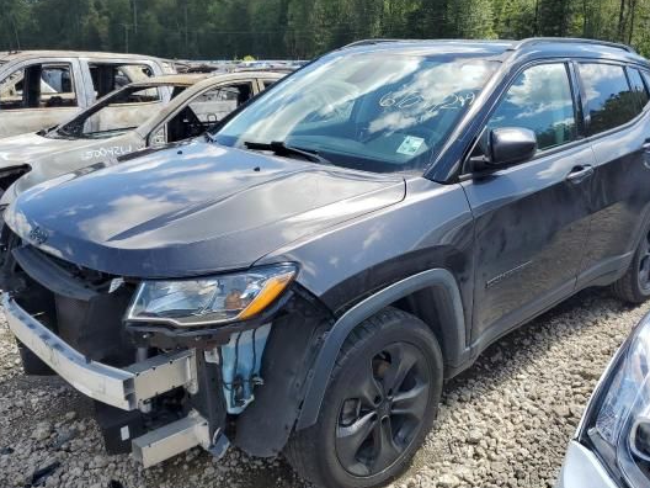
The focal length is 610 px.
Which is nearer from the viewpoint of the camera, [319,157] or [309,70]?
[319,157]

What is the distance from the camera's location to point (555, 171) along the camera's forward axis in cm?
311

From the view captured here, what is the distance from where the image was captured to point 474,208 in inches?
103

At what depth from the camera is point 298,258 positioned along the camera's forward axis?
208 centimetres

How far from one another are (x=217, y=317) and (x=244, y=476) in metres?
1.08

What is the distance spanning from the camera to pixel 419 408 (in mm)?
2616

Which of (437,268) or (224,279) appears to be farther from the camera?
(437,268)

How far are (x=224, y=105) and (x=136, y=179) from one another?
14.8ft

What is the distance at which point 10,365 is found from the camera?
12.3 ft

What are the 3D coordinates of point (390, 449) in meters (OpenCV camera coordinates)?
(0.28, 0.85, 2.55)

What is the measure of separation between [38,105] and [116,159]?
5.57 meters

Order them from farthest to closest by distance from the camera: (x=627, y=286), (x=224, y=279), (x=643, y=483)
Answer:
1. (x=627, y=286)
2. (x=224, y=279)
3. (x=643, y=483)

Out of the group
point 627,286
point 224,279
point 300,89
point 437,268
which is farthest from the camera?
point 627,286

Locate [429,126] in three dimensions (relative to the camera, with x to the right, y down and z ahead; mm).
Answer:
(469, -529, 2759)

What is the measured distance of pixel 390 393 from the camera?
2.49 meters

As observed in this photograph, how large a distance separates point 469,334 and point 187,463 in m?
1.39

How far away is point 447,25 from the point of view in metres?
48.9

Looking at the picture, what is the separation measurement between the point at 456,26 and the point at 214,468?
50.1m

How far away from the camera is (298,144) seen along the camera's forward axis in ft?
9.79

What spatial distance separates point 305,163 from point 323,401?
1.09 m

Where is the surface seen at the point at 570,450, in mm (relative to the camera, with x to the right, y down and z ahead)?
(642, 539, 1582)

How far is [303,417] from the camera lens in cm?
212

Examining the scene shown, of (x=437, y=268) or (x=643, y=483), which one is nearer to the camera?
(x=643, y=483)
